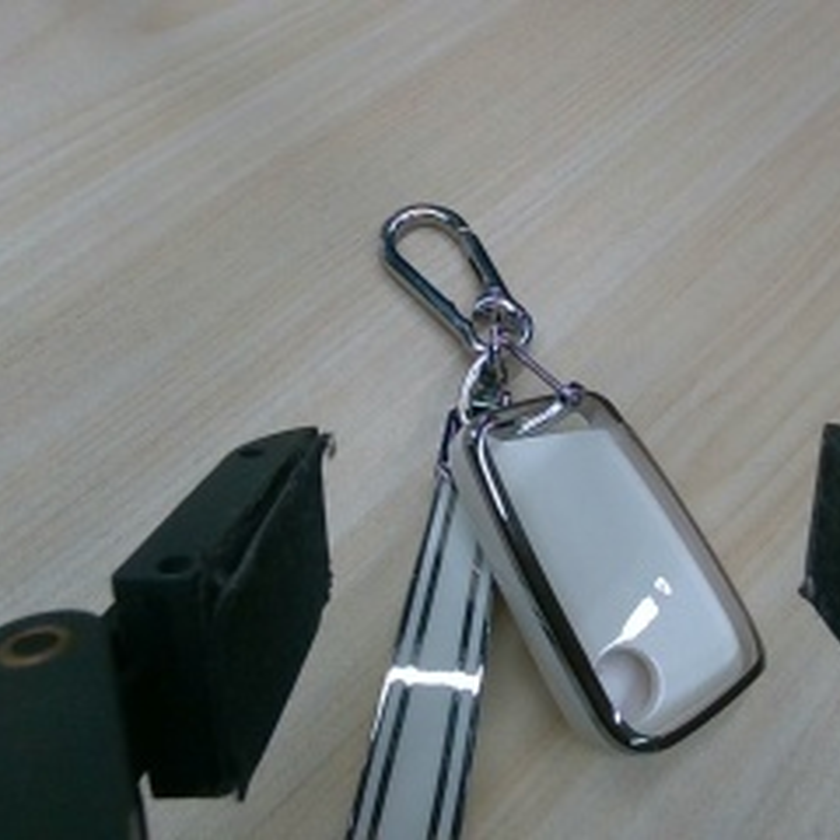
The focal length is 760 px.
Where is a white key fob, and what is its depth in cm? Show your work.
Location: (621, 600)
Edge pixels: (506, 406), (693, 726)
Apparent size = sqrt((693 - 506)**2 + (726 - 406)**2) = 371 px
Real size ~ 6.7 cm
Distance from the camera = focal length * real size / apparent size = 760 * 6.7 / 371 = 13.7 cm
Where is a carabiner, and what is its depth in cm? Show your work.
Location: (498, 306)
Edge pixels: (394, 214), (525, 345)
Apparent size = sqrt((525 - 394)**2 + (345 - 214)**2) = 185 px
Real size ~ 4.5 cm
Distance from the camera = focal length * real size / apparent size = 760 * 4.5 / 185 = 18.5 cm
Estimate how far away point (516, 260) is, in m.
0.182
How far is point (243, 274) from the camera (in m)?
0.170
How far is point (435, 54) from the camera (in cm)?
20.4
